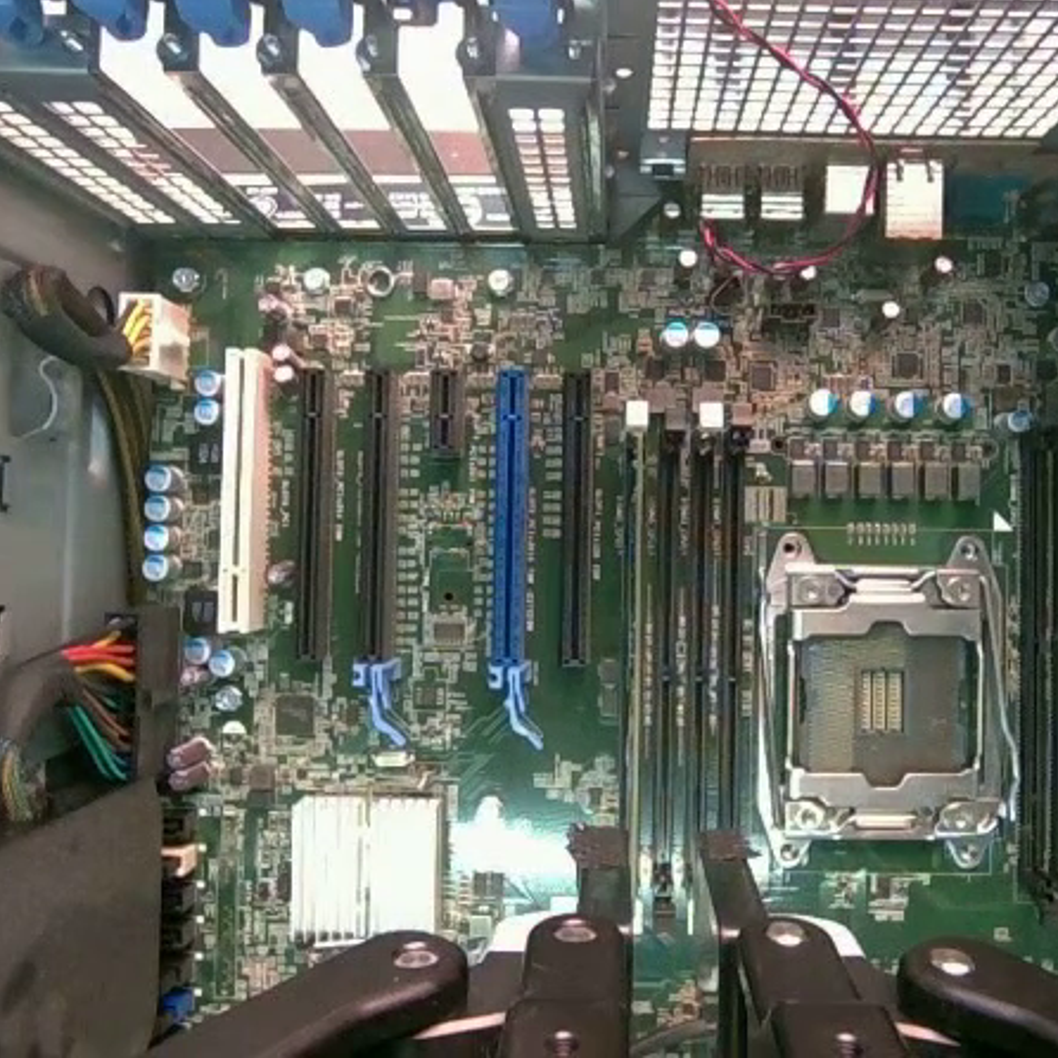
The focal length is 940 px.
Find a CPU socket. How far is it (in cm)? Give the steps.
Position in the image: (886, 736)
Edges: (886, 565), (886, 838)
Apparent size = 838 - 565 = 273 px
Real size ≈ 8.4 cm
Distance from the camera = focal length * real size / apparent size = 940 * 8.4 / 273 = 28.9 cm
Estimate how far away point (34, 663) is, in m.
0.23
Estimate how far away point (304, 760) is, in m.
0.29
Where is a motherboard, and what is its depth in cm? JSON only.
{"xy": [658, 546], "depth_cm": 29.2}
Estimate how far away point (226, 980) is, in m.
0.29
